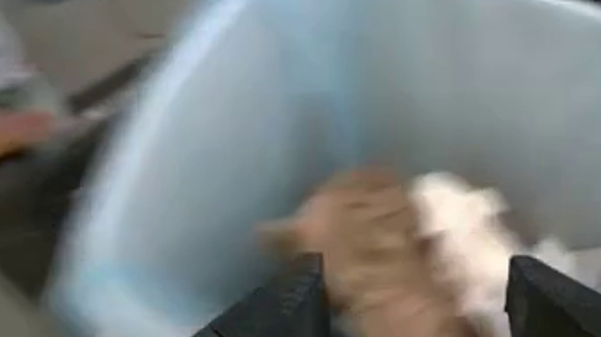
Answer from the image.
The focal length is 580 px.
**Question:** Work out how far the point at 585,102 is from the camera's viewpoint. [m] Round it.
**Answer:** 0.24m

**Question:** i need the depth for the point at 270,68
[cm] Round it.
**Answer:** 22cm

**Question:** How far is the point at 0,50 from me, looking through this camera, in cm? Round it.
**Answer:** 111cm

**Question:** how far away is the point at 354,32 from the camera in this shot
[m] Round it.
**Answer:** 0.24m

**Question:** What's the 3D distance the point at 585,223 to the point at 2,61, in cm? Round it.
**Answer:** 112cm

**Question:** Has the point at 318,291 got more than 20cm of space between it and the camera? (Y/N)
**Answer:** N

